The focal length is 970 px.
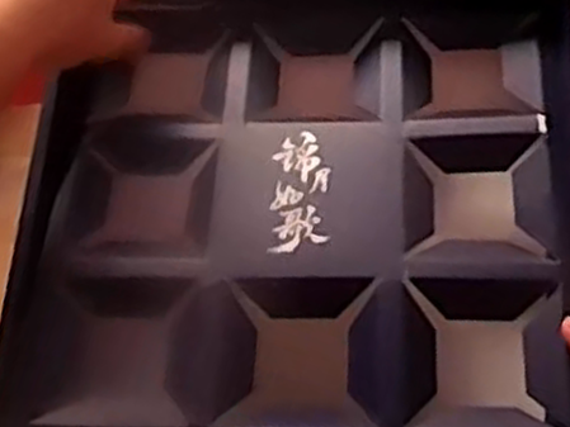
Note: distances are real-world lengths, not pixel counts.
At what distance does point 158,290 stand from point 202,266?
2.9 cm

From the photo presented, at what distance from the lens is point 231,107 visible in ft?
1.995

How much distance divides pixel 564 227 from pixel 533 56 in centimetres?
12.5

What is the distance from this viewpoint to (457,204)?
568mm

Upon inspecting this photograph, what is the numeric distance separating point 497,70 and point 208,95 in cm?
18.8

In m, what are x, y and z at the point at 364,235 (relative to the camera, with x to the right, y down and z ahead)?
(0.046, 0.012, 0.549)

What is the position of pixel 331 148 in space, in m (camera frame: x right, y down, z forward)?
(0.029, -0.039, 0.585)

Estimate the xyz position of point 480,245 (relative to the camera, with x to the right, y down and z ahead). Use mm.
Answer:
(111, 18, 542)

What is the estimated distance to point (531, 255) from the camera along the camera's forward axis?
53.5cm

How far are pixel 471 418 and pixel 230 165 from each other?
8.22 inches

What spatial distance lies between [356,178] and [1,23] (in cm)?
21.6

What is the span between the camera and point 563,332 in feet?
1.659

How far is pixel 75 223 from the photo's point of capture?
0.577 m

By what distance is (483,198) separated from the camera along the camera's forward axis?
1.853 feet

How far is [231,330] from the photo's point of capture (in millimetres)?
532

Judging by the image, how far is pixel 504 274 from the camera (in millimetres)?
534

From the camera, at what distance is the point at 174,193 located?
587mm
